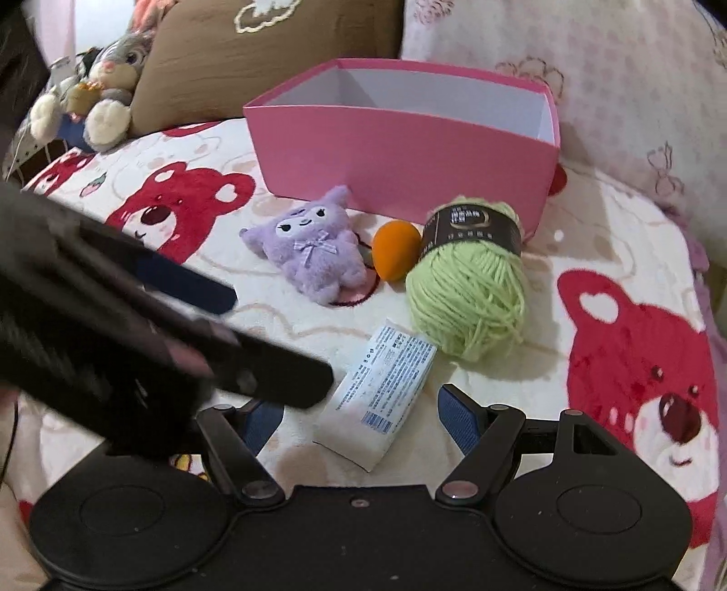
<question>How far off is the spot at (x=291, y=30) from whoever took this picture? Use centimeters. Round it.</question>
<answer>About 36 centimetres from the camera.</answer>
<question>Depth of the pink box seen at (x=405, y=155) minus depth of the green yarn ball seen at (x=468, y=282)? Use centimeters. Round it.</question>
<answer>Just about 8 centimetres.</answer>
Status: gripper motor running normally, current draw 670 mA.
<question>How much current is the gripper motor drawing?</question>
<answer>670 mA</answer>
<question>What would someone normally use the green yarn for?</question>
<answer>Knitting or crocheting</answer>
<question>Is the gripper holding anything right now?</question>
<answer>No, nothing</answer>
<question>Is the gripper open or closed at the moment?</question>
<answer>It's open</answer>
